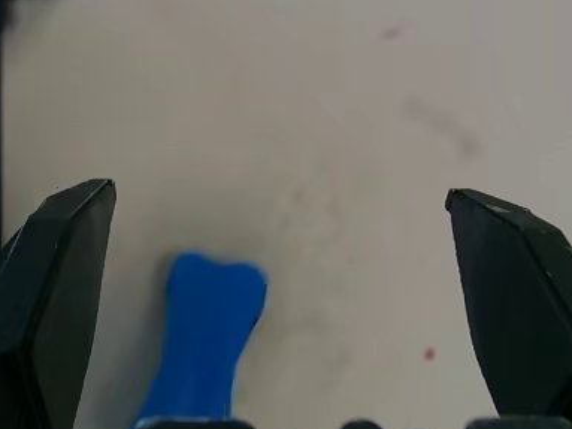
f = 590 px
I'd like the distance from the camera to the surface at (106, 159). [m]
0.210 m.

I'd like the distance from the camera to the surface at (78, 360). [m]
0.097 m.

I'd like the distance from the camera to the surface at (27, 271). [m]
0.084 m.

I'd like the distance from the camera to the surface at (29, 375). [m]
0.075 m.

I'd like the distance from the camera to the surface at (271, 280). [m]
0.205 m.

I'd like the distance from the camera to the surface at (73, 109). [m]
0.211 m.

